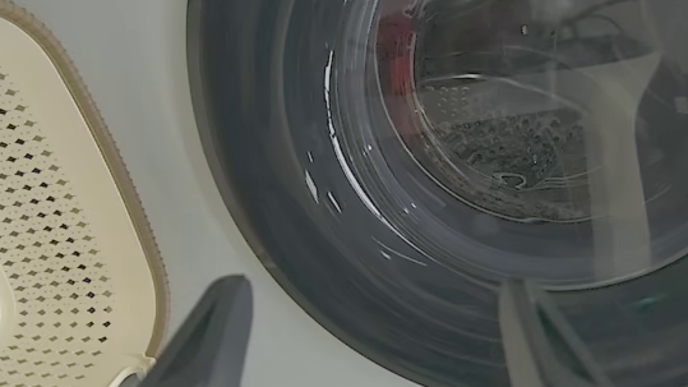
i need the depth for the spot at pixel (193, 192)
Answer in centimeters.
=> 48
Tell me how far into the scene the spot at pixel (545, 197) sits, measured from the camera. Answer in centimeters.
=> 44
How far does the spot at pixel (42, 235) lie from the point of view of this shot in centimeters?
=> 47
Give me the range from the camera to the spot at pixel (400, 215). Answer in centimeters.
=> 45
